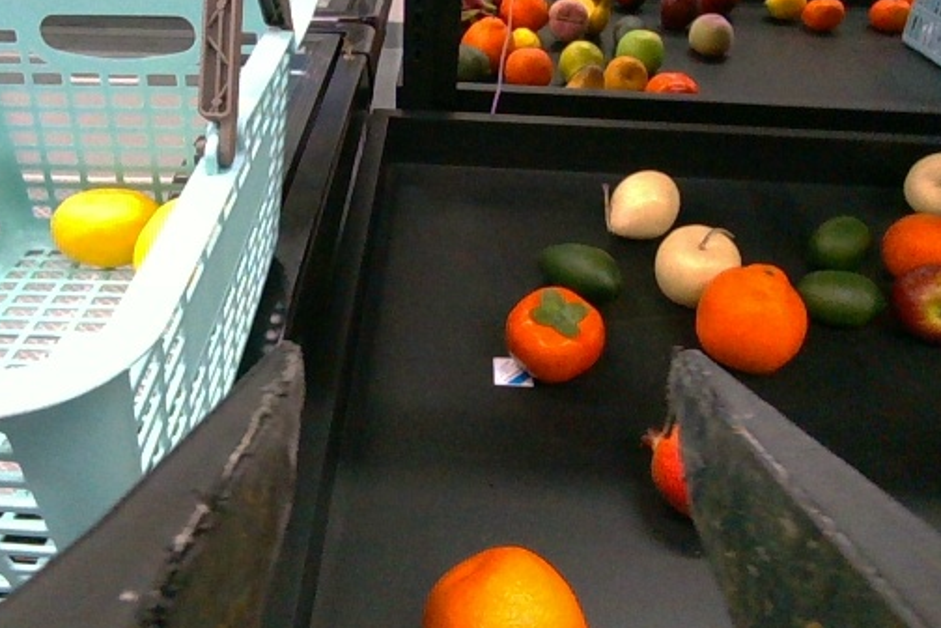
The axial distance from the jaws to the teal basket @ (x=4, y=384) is 5.3 cm.
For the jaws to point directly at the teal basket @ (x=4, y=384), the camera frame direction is down.
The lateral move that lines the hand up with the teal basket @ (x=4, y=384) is 10.5 cm to the left.
